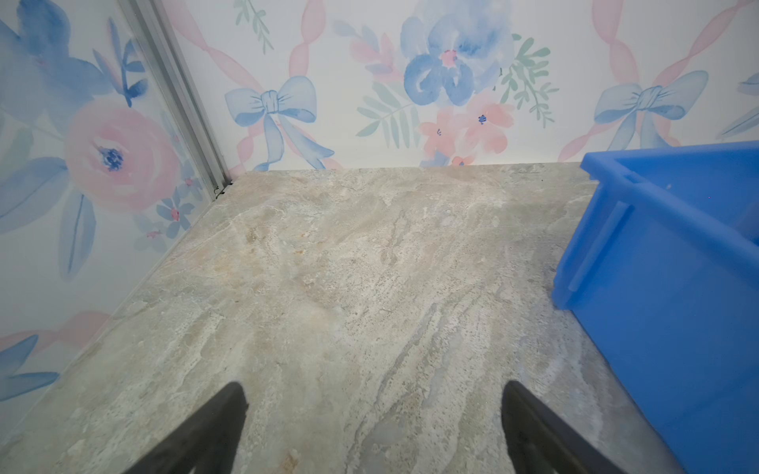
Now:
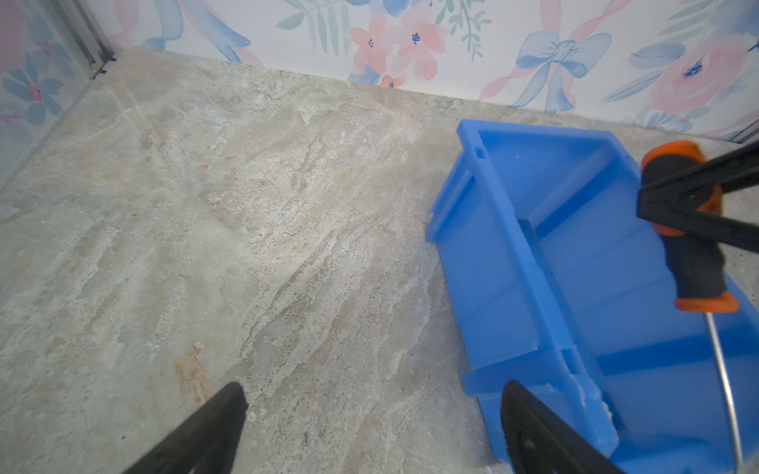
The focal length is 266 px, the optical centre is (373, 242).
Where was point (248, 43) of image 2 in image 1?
[332, 153]
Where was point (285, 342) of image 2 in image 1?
[401, 453]
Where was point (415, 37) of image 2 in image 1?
[482, 118]
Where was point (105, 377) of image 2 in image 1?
out of view
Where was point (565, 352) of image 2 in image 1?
out of view
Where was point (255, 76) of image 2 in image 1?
[339, 176]
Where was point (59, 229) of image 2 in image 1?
[174, 319]
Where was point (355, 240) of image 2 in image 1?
[464, 313]
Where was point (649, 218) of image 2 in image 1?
out of view
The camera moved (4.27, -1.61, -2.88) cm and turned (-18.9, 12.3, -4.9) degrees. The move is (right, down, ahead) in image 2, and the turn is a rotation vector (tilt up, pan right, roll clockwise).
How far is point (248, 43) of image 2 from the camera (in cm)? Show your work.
Match in image 1: (332, 153)
Lens distortion: small, but non-square pixels can throw off triangulation
Depth by eye ~ 39.3 cm
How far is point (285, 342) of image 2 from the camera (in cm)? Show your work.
Match in image 1: (401, 453)
Lens distortion: small, but non-square pixels can throw off triangulation
Depth by eye ~ 21.6 cm
